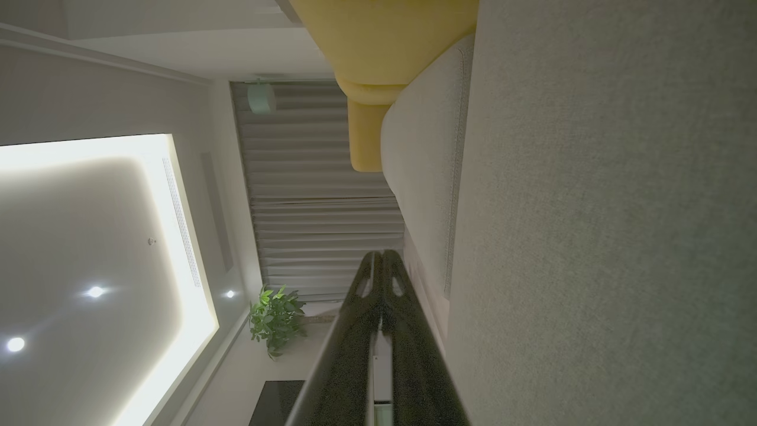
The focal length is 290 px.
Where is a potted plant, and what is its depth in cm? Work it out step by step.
Position in the image: (275, 319)
Edges: (252, 336), (298, 300)
Span in pixels = √((298 - 252)² + (336 - 300)²) = 58 px
Physical span ≈ 71.6 cm
Distance = focal length × physical span / span in pixels = 290 × 71.6 / 58 = 358.0 cm
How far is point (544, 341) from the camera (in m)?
0.191
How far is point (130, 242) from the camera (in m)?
2.394
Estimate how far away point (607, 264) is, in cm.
14.3
